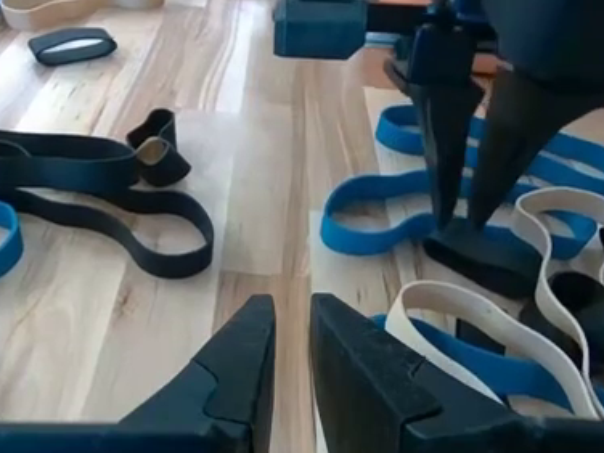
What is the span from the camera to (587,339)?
0.222 meters

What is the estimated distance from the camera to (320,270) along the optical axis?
0.254 meters

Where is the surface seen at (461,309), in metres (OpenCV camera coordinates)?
(0.065, 0.034, 0.223)

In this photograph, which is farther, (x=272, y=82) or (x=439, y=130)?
(x=272, y=82)

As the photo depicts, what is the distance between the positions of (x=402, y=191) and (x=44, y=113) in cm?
22.5

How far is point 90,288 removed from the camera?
0.224m

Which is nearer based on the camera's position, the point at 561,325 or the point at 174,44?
the point at 561,325

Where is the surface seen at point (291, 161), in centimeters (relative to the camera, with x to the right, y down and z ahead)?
(-0.7, -3.9, 31.5)

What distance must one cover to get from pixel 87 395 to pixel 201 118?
19.9 cm

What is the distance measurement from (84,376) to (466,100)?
185mm

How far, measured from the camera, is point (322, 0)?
0.190m

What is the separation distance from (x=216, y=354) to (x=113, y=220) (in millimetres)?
184

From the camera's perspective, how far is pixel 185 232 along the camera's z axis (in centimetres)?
25.7

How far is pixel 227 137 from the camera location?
32.3cm

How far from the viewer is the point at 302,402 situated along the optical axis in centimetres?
20.3

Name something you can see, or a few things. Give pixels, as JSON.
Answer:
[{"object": "black band", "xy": [500, 257]}]

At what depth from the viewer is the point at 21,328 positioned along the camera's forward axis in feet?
0.667

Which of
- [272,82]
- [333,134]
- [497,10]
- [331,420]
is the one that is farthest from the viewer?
[272,82]
